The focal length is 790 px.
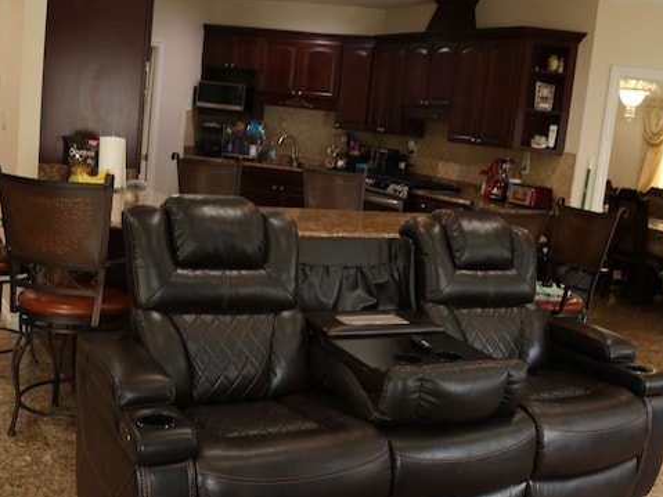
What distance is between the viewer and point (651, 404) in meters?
3.17

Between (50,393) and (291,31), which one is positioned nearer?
(50,393)

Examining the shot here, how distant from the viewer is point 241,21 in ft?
30.0

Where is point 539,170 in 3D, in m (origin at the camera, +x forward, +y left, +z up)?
(6.93, -1.85, 0.69)

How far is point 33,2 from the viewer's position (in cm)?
474

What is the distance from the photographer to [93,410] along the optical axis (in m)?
2.66

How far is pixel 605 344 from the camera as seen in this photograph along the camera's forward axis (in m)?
3.39

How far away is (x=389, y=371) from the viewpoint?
257 cm

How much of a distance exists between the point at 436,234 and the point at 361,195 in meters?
1.69

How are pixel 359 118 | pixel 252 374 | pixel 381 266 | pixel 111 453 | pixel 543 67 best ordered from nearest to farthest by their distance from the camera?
pixel 111 453
pixel 252 374
pixel 381 266
pixel 543 67
pixel 359 118

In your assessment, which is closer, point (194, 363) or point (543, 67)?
point (194, 363)

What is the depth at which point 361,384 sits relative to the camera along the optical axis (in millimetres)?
2691

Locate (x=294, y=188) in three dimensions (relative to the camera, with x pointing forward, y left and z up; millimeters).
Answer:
(8400, 397, 635)

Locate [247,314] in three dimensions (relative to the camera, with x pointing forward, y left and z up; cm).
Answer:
(299, 32, -25)

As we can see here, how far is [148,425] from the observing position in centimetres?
227

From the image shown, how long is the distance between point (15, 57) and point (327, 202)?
2.10m

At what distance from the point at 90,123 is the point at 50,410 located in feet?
6.96

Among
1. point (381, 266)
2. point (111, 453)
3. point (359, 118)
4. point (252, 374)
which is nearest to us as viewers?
point (111, 453)

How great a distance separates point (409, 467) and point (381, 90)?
626 cm

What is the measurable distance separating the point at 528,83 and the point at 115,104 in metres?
3.41

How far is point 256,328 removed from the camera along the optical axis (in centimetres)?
300

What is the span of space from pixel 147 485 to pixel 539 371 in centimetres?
199

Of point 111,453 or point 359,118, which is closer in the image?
point 111,453
